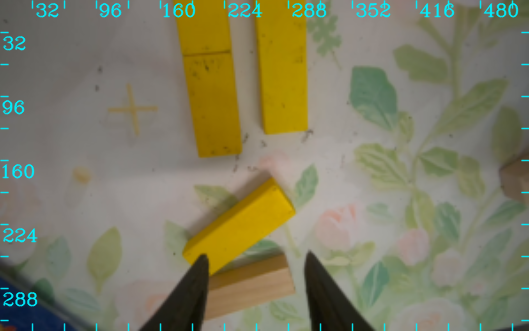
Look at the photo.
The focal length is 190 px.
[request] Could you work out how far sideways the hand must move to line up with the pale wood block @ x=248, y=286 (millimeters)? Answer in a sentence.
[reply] The side offset from the fingertips to the pale wood block @ x=248, y=286 works out to 8 mm to the left.
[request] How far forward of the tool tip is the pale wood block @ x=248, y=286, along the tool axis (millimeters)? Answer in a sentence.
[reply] Ignoring sideways offset, the pale wood block @ x=248, y=286 is ahead of the fingertips along the gripper's pointing direction by 34 mm.
